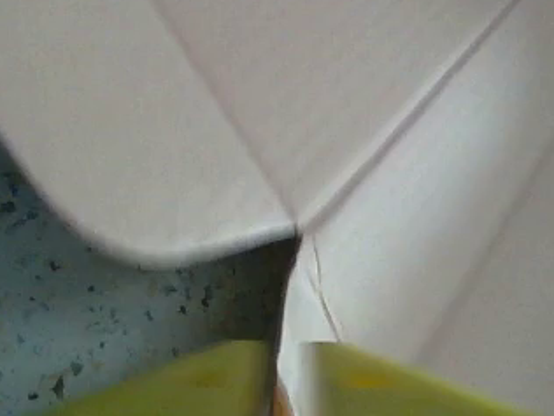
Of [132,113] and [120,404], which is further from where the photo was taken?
[132,113]

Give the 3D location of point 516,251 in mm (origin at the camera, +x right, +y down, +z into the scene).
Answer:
(60, 11, 173)

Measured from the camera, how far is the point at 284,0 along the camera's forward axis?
135mm

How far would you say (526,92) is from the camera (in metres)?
0.185

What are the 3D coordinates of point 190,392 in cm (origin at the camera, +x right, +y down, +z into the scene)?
(-1.0, 2.0, 7.8)

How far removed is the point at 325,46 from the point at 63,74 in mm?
63

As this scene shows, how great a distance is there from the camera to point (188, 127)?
0.109 metres

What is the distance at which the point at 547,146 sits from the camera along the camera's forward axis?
0.619ft

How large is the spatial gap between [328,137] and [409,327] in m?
0.044

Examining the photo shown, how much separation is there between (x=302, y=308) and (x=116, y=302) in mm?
34

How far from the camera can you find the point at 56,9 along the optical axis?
9.2 centimetres

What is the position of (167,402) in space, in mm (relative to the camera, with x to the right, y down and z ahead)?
(-12, 21, 76)

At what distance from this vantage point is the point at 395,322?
14.5cm

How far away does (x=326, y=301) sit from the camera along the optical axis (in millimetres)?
132

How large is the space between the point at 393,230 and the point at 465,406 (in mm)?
74

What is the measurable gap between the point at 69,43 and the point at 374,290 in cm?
7.9

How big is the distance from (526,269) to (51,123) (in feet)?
0.419

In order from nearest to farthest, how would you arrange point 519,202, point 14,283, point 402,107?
1. point 14,283
2. point 402,107
3. point 519,202

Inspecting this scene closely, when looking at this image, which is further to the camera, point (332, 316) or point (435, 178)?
point (435, 178)

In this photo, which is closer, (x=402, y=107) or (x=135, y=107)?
(x=135, y=107)

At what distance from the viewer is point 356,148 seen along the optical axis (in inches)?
5.51

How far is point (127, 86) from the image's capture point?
3.90 inches

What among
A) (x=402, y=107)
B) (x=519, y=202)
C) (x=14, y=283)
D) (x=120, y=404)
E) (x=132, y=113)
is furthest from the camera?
(x=519, y=202)
